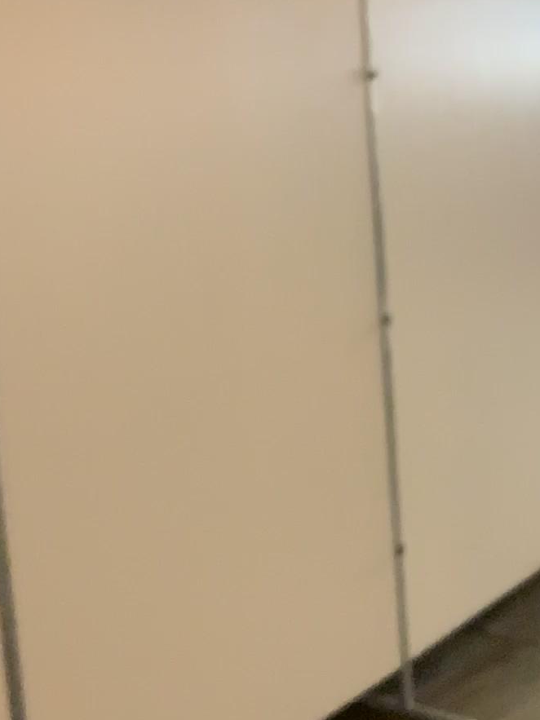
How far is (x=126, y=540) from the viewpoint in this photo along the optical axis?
104 inches

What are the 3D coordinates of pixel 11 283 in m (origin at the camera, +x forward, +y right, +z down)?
(2.37, -0.46, -0.14)

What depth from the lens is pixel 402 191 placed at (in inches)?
131

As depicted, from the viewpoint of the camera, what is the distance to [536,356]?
12.9ft

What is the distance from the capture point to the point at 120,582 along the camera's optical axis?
263 cm

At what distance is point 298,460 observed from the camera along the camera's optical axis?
10.0 feet

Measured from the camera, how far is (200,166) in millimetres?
2732

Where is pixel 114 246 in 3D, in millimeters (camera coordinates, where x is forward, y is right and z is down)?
(2563, -299, -219)

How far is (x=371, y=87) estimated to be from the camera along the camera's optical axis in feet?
10.5

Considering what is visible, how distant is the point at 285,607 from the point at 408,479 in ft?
1.75

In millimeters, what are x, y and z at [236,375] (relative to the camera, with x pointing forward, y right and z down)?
(2869, -71, 32)

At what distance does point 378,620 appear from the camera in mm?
3361

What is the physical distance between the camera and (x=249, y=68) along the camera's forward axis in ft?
9.31
